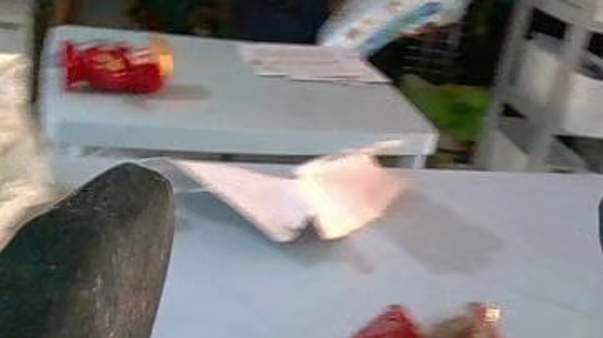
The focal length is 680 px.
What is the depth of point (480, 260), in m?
0.388
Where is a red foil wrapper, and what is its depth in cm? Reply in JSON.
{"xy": [97, 67], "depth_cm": 111.5}
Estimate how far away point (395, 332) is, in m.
0.254
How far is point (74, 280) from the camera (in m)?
0.067
